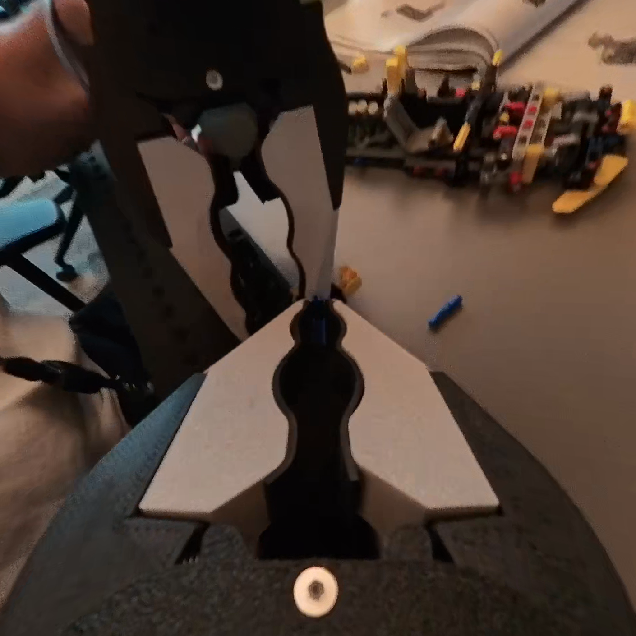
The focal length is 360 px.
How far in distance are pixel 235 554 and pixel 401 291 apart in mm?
189

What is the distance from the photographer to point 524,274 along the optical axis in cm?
21.2

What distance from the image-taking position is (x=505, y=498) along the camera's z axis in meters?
0.063

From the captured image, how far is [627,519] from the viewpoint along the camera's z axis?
0.137 meters

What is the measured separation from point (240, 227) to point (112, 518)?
247 millimetres

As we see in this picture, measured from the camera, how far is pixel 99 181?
0.337 meters

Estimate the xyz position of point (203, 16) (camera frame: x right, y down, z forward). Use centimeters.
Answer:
(-3.9, -10.4, 13.4)

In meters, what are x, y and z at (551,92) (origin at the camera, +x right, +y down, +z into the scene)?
(0.160, -0.152, 0.257)

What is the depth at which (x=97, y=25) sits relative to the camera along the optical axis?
0.132 meters

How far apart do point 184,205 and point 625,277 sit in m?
0.227

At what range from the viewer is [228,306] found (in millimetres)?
169

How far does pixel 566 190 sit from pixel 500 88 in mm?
132

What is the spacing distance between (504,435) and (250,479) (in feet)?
0.176

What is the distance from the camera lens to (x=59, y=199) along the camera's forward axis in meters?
1.576

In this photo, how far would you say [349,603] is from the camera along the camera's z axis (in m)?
0.046

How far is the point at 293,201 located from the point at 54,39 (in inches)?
6.86

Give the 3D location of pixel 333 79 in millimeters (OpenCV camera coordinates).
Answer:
(6, -91, 147)

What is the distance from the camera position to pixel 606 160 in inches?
8.78
